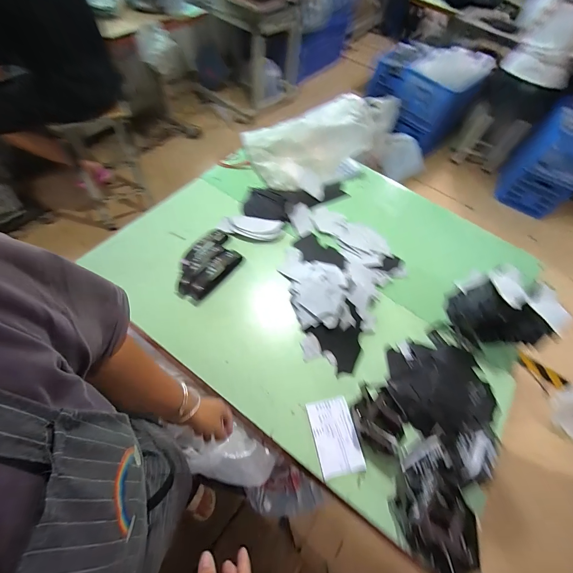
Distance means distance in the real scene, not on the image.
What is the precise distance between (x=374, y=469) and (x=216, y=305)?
56.0cm

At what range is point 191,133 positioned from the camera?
7.196 feet

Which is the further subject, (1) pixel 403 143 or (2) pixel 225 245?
(1) pixel 403 143

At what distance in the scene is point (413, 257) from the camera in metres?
1.380

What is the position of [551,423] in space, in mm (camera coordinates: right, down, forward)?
(1358, 704, 1519)

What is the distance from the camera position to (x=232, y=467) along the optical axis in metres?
0.661

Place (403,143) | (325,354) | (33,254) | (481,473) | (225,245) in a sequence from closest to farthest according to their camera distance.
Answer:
(33,254)
(481,473)
(325,354)
(225,245)
(403,143)

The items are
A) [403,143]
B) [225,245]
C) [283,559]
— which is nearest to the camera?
[225,245]

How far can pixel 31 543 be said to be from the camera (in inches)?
6.00

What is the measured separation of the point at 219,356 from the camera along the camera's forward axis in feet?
2.469

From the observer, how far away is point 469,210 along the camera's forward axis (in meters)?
2.192

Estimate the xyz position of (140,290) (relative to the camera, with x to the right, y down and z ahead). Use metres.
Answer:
(-0.392, 0.012, 0.793)

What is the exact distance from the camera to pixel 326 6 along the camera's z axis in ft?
7.043

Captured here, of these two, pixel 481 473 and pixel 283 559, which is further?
pixel 283 559

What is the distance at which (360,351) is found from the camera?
0.825 m

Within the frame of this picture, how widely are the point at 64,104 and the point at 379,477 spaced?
169.9cm

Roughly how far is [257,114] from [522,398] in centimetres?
256.8

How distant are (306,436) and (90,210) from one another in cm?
158.3

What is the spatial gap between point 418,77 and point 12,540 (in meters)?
2.793

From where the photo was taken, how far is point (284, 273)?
2.960 feet

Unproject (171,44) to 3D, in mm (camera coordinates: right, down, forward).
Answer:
(-528, -1111, 1359)

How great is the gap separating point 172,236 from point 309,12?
221.8 cm
